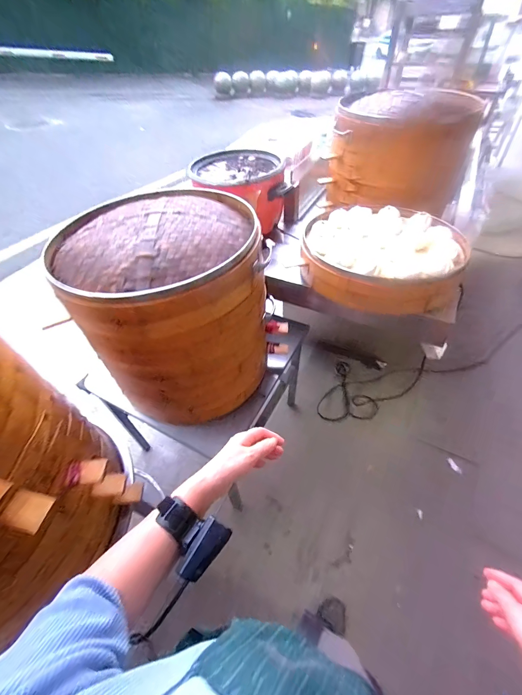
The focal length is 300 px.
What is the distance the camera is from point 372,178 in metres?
1.104

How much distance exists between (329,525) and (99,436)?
3.189 ft

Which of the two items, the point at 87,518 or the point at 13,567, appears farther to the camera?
the point at 87,518

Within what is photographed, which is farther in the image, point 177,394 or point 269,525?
point 269,525

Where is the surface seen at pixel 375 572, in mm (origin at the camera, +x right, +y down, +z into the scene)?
(427, 844, 1135)

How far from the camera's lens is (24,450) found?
0.459m

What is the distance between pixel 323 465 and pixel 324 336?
27.41 inches

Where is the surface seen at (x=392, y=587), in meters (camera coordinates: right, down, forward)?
(0.480, 0.878, 1.110)

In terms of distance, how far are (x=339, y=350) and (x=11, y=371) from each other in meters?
1.532

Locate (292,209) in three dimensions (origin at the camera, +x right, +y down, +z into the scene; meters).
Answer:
(0.131, -0.573, 1.254)

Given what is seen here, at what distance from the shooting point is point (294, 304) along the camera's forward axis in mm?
1704

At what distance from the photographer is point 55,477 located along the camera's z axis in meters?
0.531

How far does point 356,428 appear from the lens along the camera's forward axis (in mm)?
1476

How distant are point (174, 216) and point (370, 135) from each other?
793mm

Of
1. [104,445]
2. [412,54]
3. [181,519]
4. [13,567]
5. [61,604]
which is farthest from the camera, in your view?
[412,54]

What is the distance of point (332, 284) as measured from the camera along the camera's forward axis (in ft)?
2.890

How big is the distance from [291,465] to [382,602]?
618mm

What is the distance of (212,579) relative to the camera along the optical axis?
106.8 cm

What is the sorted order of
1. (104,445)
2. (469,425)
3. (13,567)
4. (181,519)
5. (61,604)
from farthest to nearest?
(469,425)
(104,445)
(13,567)
(181,519)
(61,604)

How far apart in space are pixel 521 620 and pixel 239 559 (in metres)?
0.944

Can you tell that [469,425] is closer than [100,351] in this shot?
No

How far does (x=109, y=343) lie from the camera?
693 millimetres

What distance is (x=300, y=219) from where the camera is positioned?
1378 mm
